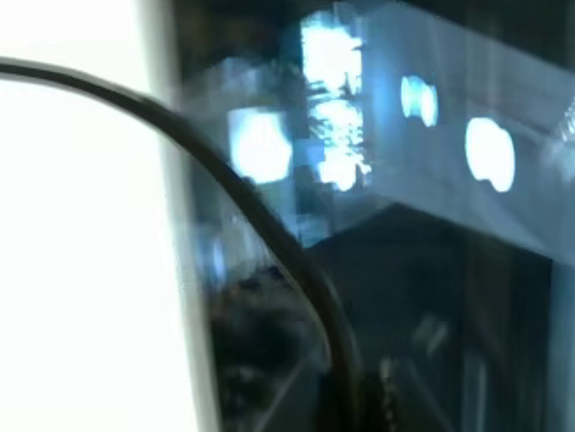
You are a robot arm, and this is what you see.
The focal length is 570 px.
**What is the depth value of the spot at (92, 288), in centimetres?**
Its depth is about 59.8 cm.

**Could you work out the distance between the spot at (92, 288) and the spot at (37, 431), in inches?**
Somewhere around 7.0 in.

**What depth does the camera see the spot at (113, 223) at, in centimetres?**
Approximately 57.5 cm.

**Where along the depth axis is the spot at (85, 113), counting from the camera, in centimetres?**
The spot at (85, 113) sits about 53.7 cm away.

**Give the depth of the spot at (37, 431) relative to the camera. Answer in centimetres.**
Roughly 64.9 cm.

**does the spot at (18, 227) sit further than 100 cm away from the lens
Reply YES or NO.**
NO

